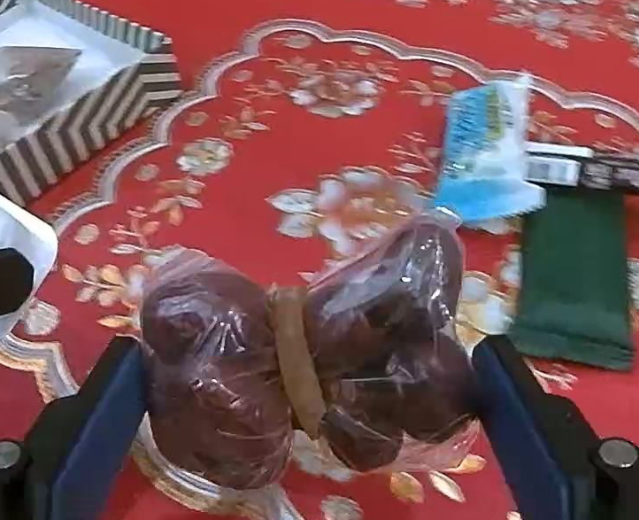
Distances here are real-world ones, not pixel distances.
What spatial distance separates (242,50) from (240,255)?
0.163 m

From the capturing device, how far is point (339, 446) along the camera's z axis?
115 millimetres

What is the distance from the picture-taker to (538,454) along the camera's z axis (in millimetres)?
81

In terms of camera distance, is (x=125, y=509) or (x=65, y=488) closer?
(x=65, y=488)

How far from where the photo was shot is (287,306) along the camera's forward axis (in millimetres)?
109

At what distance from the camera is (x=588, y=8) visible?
13.65 inches

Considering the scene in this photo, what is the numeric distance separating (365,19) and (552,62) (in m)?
0.128

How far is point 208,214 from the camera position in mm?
245

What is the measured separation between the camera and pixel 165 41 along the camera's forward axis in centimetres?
27.0

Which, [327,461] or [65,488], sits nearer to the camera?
[65,488]

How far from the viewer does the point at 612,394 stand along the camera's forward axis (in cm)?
18.1

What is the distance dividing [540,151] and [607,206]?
42 mm

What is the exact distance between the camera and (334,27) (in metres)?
0.337

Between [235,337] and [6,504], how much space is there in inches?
2.12

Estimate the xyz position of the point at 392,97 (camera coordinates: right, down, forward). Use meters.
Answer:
(0.041, -0.088, 0.288)

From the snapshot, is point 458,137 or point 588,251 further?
point 458,137

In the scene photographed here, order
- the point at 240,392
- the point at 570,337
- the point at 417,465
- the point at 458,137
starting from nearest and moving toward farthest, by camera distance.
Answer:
the point at 240,392, the point at 417,465, the point at 570,337, the point at 458,137

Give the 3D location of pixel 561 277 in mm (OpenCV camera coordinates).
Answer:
(97, 9, 203)

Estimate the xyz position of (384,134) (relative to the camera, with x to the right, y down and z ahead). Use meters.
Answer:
(0.033, -0.064, 0.271)

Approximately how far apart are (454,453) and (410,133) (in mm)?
184

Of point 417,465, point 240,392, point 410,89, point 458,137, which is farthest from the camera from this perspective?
point 410,89

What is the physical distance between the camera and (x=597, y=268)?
0.203 metres
